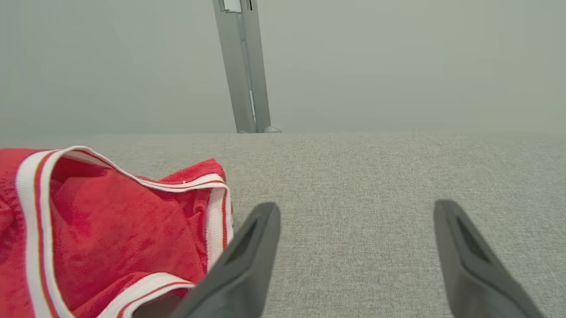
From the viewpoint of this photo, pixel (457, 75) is 72.3 cm away.
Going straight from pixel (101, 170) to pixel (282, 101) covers 58.1 cm.
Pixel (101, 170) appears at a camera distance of 25.2 cm.
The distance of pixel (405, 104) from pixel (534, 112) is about 26.9 cm.
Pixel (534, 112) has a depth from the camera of 72.9 cm.
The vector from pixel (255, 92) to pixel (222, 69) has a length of 7.6 cm.
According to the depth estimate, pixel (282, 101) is 80.9 cm from the camera.
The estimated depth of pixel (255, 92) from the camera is 80.7 cm.
